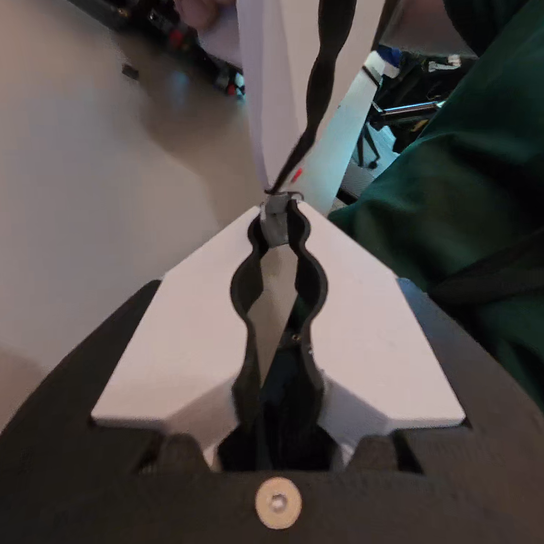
camera-to-surface at 374,31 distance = 13.3 cm
distance camera to the surface at 231,50 = 12.7 cm
the surface at 343,395 depth estimate = 6.9 cm
estimated 3D distance, the surface at 1,273 to the surface at 193,523 = 10.9 cm
viewer distance to the surface at 193,523 = 5.0 cm
range to the surface at 15,171 = 13.9 cm
distance camera to the surface at 126,403 = 6.8 cm
